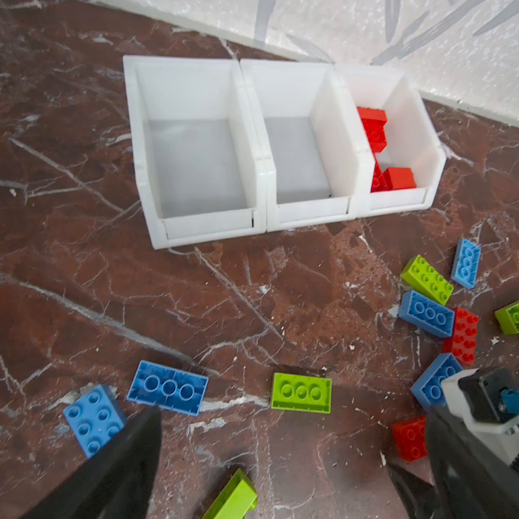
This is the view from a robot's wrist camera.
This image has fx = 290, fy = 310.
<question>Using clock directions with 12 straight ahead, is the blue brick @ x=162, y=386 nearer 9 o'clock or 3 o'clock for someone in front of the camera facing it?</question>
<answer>3 o'clock</answer>
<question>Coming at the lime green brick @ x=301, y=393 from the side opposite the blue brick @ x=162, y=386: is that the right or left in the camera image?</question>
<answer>right</answer>
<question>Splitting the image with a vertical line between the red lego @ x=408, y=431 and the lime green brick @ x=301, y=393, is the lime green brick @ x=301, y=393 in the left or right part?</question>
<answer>left</answer>
